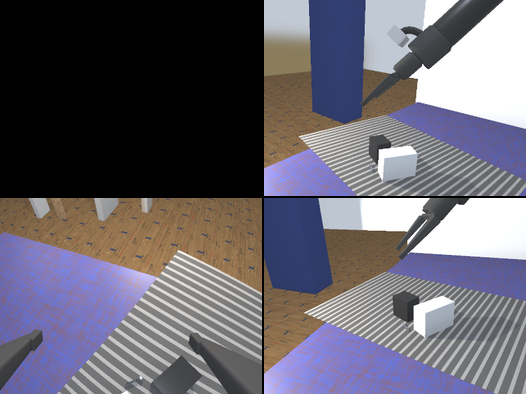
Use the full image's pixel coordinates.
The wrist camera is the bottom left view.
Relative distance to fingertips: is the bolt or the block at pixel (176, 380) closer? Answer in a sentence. Closer one's the block.
